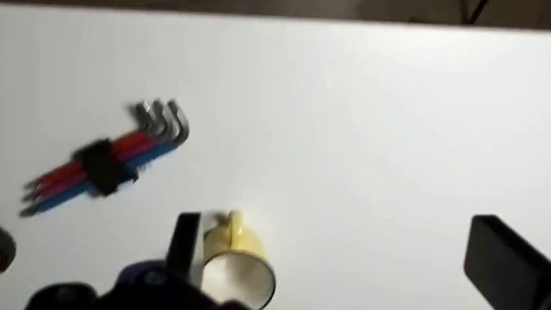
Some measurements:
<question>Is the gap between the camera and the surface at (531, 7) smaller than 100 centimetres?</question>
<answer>No</answer>
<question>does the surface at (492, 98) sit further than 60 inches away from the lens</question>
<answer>No</answer>
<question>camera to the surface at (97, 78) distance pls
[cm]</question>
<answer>It's 56.2 centimetres away.</answer>
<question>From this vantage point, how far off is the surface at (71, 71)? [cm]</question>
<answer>The depth is 55.6 centimetres.</answer>
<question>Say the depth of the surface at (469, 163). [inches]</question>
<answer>The depth is 26.0 inches.</answer>
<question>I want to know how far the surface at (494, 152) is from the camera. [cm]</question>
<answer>It's 65.9 centimetres away.</answer>
